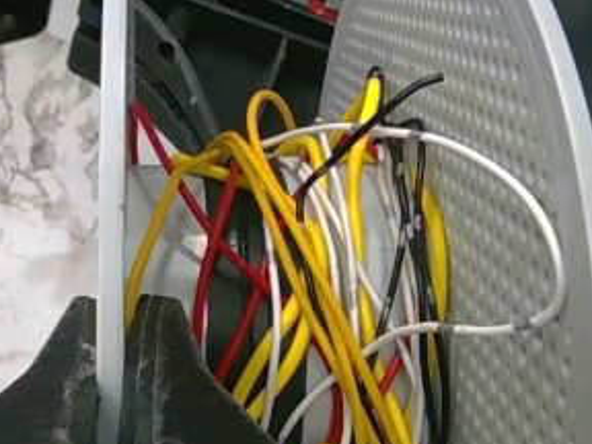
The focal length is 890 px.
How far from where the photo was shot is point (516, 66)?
0.144 metres

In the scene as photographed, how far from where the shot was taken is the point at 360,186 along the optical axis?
7.17 inches

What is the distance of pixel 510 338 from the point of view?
0.476 feet

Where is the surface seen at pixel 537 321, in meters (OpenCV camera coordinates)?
(0.034, 0.014, 0.135)

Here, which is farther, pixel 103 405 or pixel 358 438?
pixel 358 438

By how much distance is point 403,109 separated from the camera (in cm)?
18.5

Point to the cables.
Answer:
(301, 260)

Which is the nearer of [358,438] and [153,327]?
[153,327]

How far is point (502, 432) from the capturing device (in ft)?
0.480

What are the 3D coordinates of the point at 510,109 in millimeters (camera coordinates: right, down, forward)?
(33, -18, 145)

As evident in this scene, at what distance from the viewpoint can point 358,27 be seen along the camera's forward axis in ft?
0.702

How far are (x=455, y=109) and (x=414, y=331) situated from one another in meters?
0.040

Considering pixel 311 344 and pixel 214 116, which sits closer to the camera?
pixel 311 344

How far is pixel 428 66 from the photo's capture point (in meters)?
0.176

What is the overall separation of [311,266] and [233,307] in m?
0.018

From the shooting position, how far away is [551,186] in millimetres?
134
